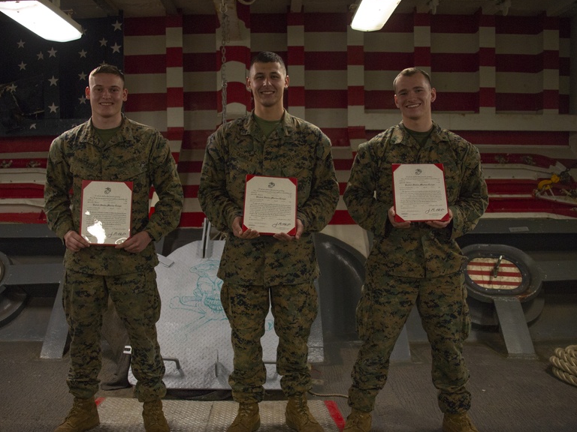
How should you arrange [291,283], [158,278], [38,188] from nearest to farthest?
[291,283] < [158,278] < [38,188]

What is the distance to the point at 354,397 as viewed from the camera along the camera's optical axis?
229 centimetres

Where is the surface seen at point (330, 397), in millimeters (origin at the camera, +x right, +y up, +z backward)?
(260, -1150, -2870)

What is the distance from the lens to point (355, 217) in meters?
2.37

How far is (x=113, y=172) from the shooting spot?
7.10ft

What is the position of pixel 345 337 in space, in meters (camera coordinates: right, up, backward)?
(0.47, -1.01, -3.79)

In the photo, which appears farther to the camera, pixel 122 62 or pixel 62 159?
pixel 122 62

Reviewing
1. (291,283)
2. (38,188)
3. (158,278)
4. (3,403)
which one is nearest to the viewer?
(291,283)

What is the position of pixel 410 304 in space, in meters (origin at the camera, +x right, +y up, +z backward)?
(0.60, -0.44, -2.29)

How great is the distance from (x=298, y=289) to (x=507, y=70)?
4098 millimetres

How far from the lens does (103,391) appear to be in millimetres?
2883

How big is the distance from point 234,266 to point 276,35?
3.36 metres

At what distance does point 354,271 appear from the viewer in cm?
409

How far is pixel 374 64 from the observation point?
483 centimetres

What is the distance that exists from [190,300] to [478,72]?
3734mm

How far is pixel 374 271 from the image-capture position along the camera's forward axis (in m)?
2.32

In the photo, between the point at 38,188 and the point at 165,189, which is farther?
the point at 38,188

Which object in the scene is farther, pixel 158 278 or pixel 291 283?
pixel 158 278

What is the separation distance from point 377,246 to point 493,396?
1401 millimetres

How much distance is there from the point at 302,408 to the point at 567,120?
4.16 meters

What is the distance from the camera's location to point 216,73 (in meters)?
4.66

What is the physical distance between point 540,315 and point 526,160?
1.61 metres

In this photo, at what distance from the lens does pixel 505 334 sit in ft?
11.9
